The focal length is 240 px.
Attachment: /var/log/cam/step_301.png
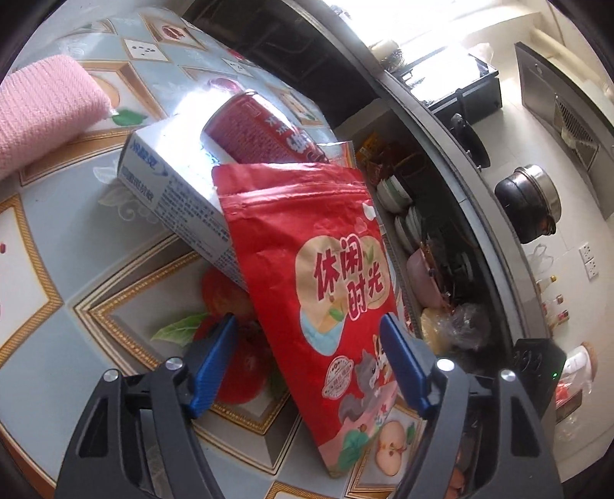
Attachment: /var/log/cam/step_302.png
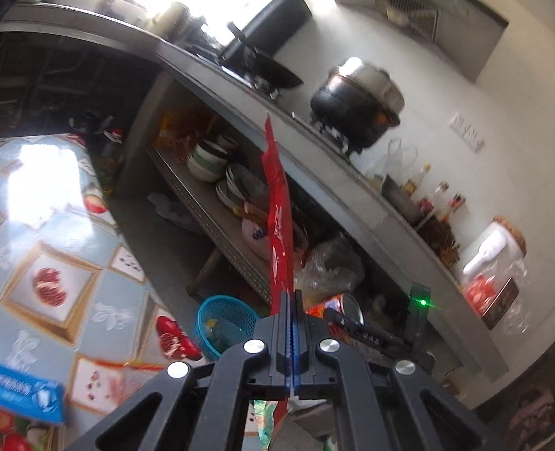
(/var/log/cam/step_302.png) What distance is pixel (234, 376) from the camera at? 2.5 in
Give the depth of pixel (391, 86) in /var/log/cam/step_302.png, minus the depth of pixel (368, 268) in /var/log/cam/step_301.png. 16.7 in
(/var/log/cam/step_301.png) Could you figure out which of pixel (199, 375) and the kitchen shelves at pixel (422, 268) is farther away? The kitchen shelves at pixel (422, 268)
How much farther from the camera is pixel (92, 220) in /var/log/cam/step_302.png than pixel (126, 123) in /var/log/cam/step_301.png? 8.5 in
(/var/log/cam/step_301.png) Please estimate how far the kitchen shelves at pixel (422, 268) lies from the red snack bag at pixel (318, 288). 29.5 in
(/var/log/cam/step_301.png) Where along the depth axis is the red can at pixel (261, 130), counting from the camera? 5.2 in
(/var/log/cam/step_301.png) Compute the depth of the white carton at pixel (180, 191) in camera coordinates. 4.1 in
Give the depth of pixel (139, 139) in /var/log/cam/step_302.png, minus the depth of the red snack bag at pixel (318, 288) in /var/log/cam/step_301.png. 30.4 in
